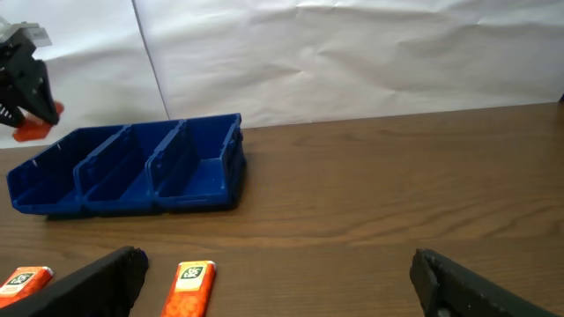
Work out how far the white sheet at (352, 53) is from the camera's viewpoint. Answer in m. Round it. It's roughly 0.54 metres from the lens.
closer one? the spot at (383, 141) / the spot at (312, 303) The spot at (312, 303) is closer to the camera.
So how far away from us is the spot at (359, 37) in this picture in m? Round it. The depth is 0.53 metres.
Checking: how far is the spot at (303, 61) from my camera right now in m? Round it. Looks like 0.55 metres.
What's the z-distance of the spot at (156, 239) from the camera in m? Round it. Looks like 0.36 metres.
